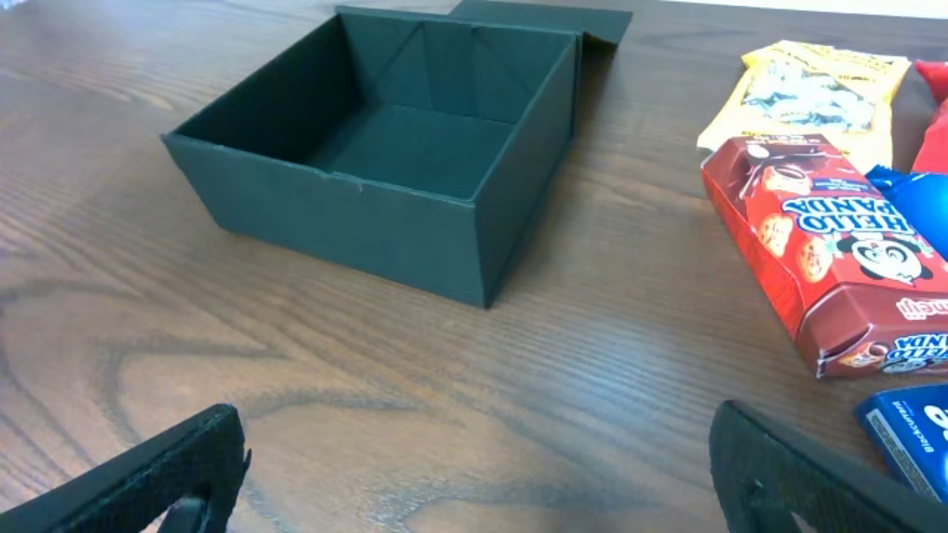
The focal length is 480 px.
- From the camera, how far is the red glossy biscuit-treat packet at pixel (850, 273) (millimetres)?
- approximately 208 mm
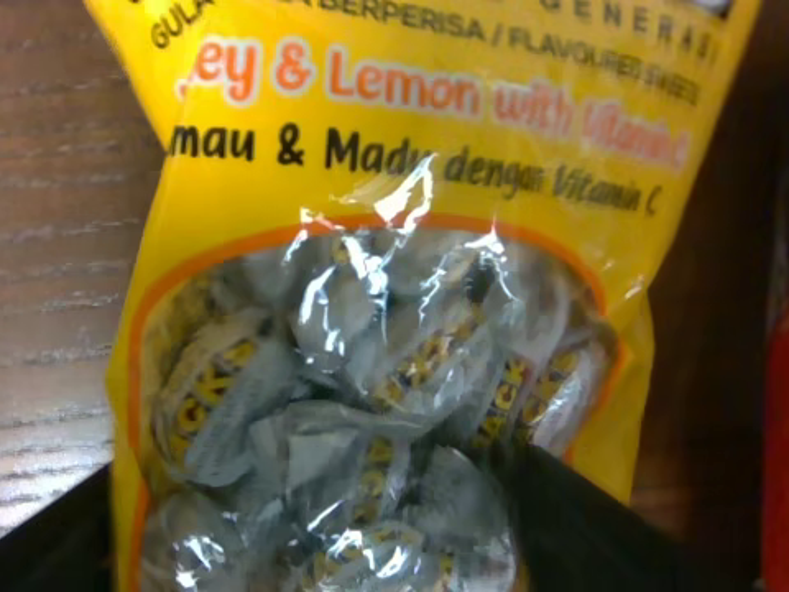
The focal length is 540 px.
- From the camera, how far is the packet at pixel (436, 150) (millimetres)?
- approximately 69 mm
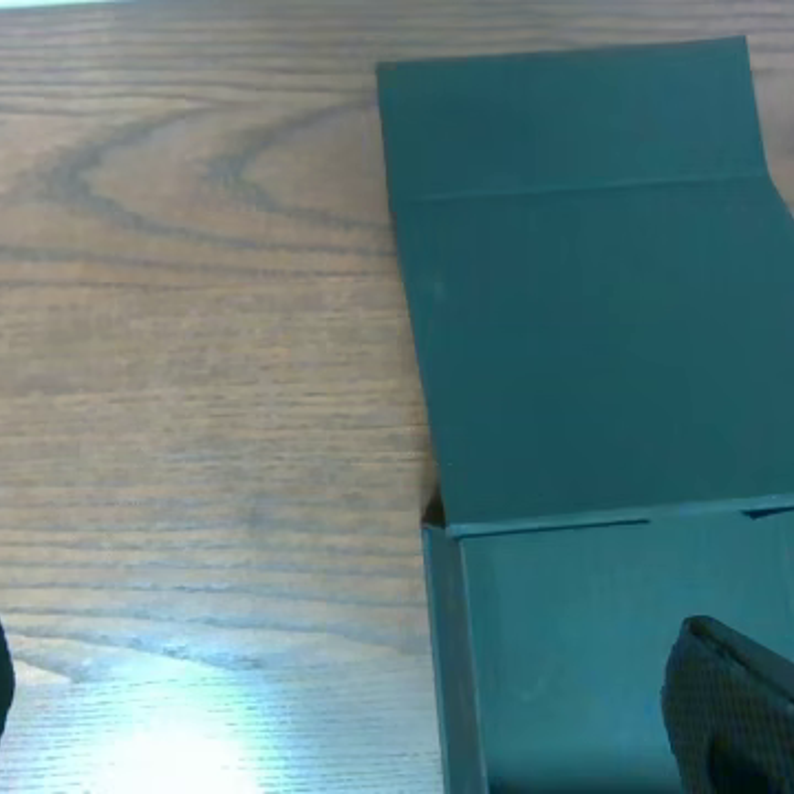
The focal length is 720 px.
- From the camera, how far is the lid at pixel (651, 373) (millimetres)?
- approximately 305 mm
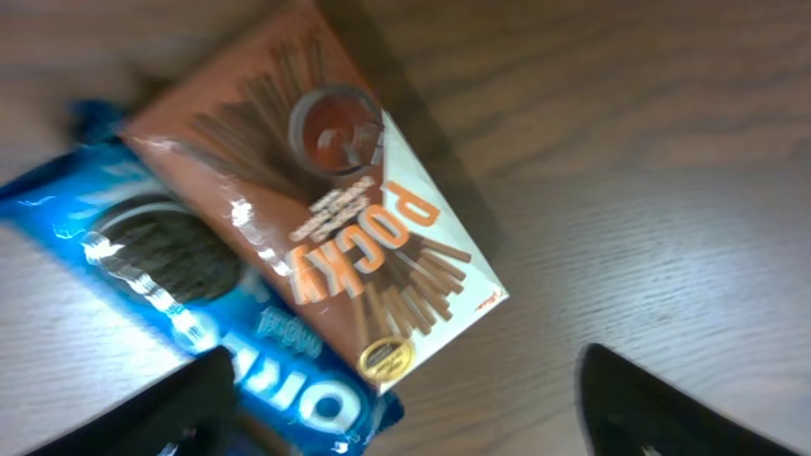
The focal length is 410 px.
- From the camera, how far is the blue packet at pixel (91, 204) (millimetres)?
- approximately 125 mm
